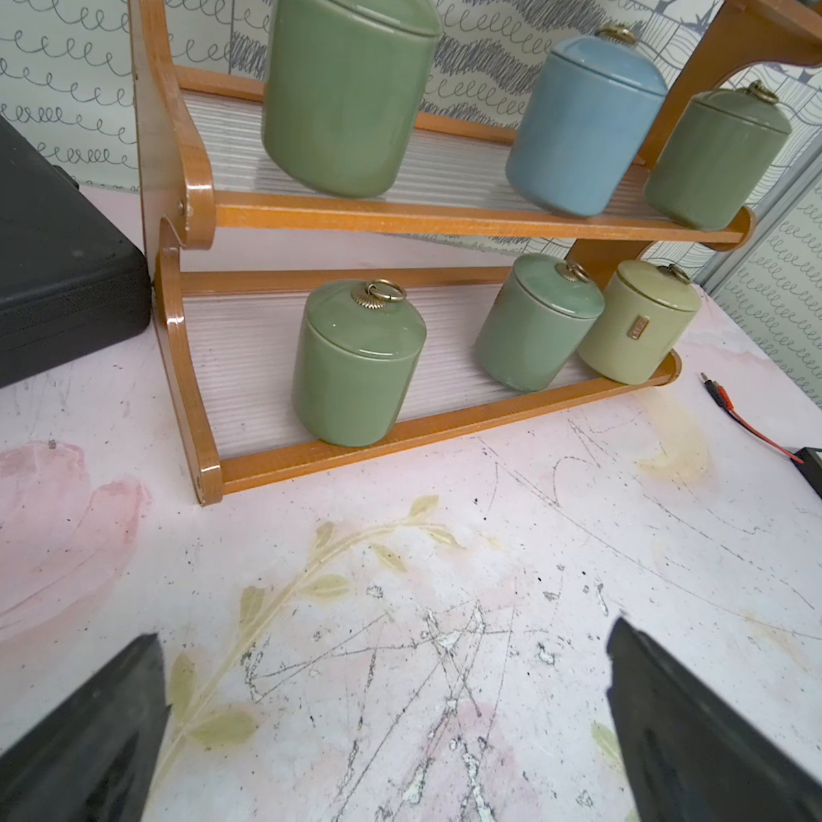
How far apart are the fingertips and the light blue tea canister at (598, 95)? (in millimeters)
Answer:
292
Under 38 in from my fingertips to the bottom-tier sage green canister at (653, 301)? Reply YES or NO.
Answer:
YES
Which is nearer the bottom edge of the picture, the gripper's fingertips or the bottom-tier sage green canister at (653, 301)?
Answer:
the gripper's fingertips
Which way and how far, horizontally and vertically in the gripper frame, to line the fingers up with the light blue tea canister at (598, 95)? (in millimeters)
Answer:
right by 117, up by 114
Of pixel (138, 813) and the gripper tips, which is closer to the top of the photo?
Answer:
the gripper tips
